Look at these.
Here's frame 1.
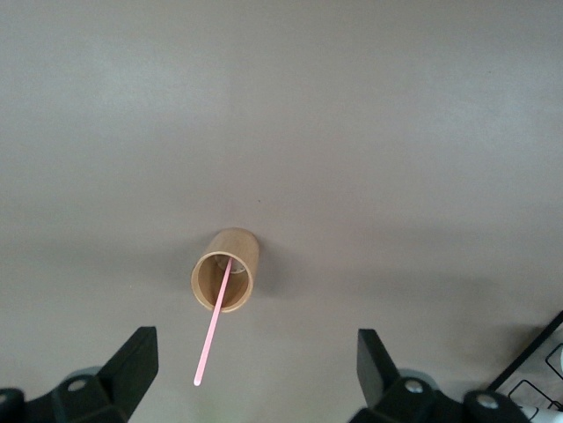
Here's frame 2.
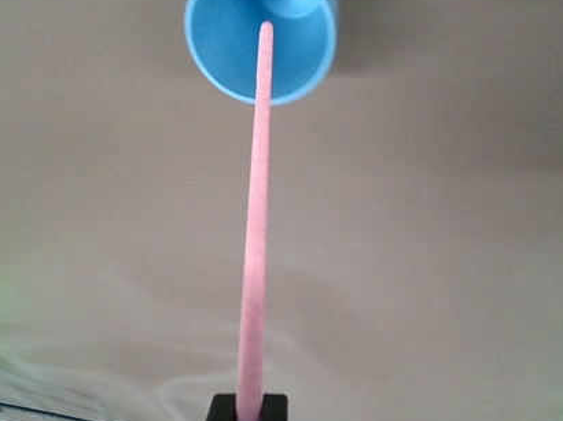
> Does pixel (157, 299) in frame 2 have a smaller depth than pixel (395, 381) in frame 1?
no
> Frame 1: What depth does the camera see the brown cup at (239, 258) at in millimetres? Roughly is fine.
439
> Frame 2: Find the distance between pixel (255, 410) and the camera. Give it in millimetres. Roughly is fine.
147
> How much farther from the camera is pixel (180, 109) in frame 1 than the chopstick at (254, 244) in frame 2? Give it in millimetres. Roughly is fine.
315
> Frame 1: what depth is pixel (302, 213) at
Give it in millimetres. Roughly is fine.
541
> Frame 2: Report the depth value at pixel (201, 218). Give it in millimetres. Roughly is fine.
511
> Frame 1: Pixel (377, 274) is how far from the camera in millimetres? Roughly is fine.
560
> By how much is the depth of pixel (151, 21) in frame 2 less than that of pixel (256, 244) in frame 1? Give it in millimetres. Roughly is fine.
149
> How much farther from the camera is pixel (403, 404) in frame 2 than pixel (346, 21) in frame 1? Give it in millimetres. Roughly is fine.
158
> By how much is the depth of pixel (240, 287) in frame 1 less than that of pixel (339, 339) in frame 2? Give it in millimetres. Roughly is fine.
91
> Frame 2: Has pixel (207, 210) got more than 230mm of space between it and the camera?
yes
